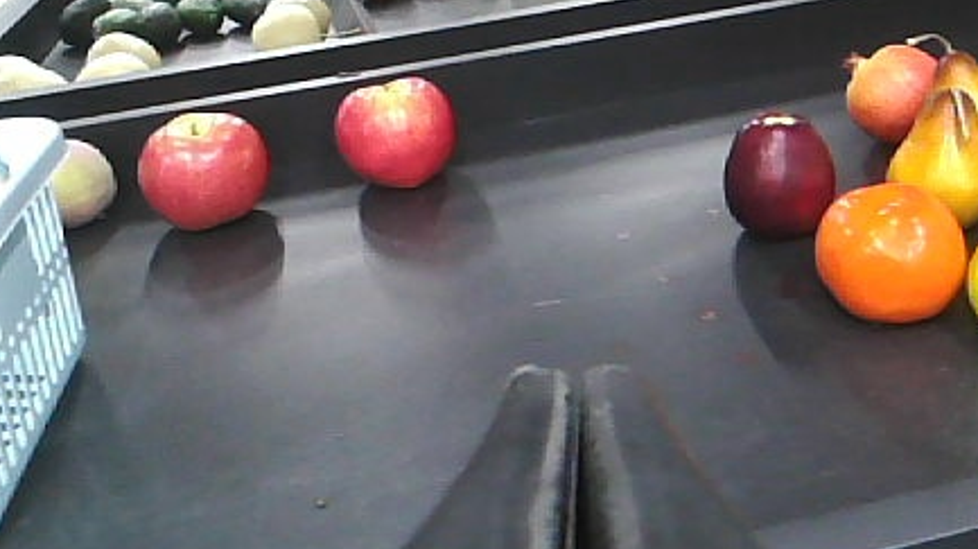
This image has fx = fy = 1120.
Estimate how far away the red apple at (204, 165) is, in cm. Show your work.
Real size ≈ 9.3 cm
Endpoints: (204, 114), (204, 229)
Size in pixels = 229 − 114 = 115 px
Distance = focal length × real size / size in pixels = 1120 × 9.3 / 115 = 90.6 cm
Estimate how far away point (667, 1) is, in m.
1.174
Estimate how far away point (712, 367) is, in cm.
63.4
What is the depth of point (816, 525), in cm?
40.6
